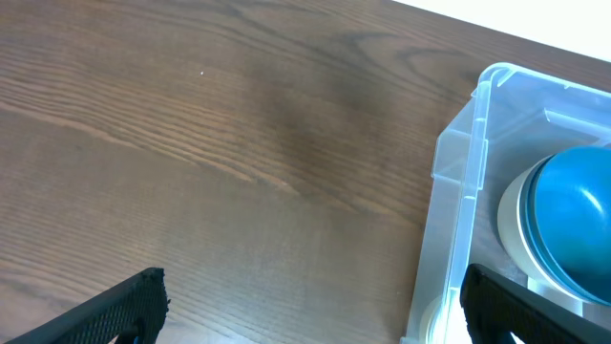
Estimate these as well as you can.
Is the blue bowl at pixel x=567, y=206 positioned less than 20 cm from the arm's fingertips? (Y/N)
N.
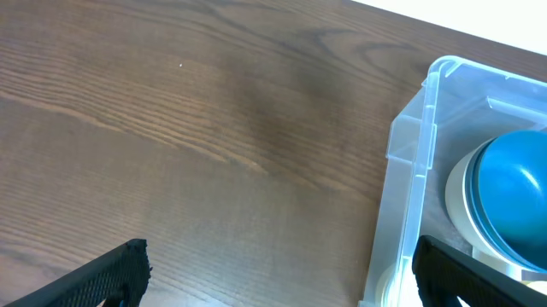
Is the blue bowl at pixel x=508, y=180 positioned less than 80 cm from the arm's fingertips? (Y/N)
Y.
